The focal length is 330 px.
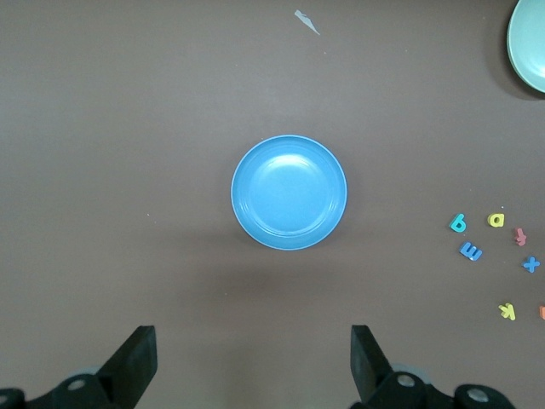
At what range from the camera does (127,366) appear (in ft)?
0.395

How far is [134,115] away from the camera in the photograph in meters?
0.561

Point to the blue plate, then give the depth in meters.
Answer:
[288,192], 0.579 meters

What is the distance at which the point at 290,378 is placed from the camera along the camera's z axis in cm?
63.8

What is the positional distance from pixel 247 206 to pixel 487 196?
1.420 ft

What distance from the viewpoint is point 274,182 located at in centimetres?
57.7

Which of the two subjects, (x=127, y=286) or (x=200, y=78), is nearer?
(x=200, y=78)

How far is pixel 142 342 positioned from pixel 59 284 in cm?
58.9

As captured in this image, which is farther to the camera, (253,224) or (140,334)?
(253,224)

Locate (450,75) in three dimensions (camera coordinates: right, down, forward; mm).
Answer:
(300, -226, 558)

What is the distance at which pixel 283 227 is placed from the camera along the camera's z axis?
58.6 cm

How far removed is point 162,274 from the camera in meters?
0.604

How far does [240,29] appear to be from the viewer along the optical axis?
1.779 feet

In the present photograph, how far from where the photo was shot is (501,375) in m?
0.644

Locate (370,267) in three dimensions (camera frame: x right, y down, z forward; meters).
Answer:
(0.175, 0.110, 0.608)

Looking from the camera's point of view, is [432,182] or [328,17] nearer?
[328,17]

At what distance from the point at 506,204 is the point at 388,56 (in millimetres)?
341

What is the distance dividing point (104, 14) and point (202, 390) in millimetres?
695
